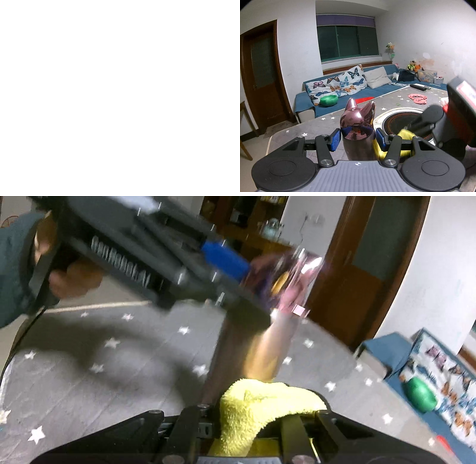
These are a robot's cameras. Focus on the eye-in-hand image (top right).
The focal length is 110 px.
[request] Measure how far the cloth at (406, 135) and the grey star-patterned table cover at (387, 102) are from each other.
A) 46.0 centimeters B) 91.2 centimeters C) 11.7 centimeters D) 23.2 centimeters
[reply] A) 46.0 centimeters
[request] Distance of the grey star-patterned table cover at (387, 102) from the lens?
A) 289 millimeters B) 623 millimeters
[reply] B) 623 millimeters
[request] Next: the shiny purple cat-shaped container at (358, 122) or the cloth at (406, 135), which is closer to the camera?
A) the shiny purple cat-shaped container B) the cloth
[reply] A) the shiny purple cat-shaped container
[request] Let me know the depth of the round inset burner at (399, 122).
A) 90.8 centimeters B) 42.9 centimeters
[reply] B) 42.9 centimeters
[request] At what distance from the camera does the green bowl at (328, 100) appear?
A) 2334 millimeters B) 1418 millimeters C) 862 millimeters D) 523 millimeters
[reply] B) 1418 millimeters
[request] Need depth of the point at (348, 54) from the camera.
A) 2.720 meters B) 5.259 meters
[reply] A) 2.720 meters
